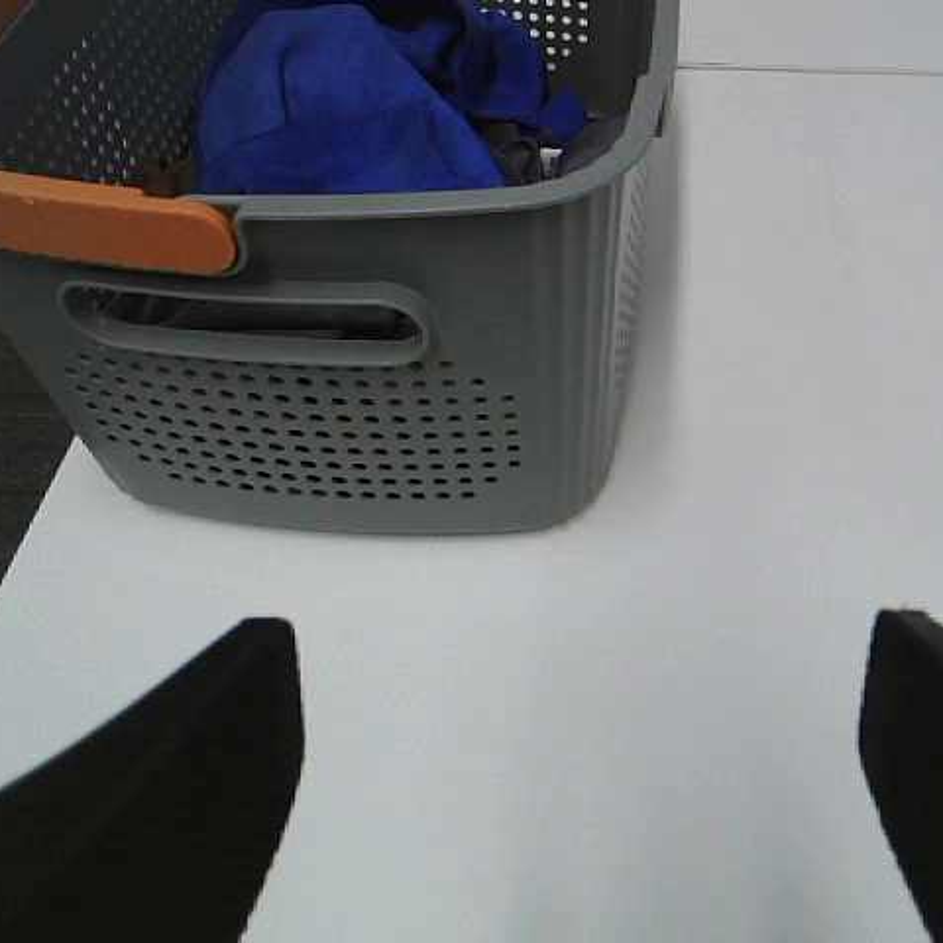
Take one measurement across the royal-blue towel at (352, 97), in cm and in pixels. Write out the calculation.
Physical span ~ 21.0 cm
Endpoints: (201, 97), (576, 97)
Apparent span = 576 - 201 = 375 px
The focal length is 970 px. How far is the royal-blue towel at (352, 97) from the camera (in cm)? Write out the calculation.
Distance from the camera = focal length * physical span / apparent span = 970 * 21.0 / 375 = 54.3 cm
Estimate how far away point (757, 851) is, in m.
0.35
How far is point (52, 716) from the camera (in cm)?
38.1
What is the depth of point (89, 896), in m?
0.07
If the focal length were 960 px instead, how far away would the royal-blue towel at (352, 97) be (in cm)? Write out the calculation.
Distance from the camera = focal length * physical span / apparent span = 960 * 21.0 / 375 = 53.8 cm
